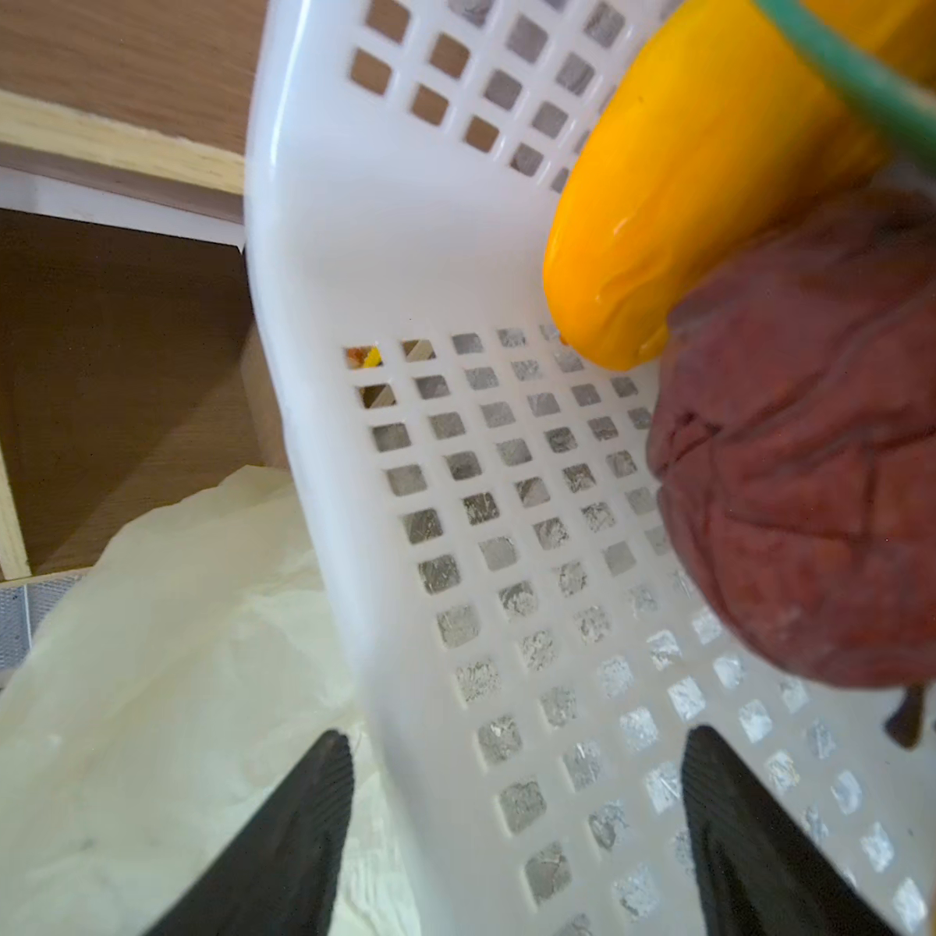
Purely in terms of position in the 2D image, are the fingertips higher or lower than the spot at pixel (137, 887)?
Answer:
higher
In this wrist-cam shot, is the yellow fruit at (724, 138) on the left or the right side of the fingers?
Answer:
right
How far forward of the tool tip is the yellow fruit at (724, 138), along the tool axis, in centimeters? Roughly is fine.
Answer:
5
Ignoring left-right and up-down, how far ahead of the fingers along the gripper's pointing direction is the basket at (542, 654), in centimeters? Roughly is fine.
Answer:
2
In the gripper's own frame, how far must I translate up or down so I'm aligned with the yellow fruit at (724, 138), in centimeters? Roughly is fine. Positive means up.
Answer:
9
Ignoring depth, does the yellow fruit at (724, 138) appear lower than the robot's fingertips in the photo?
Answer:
no
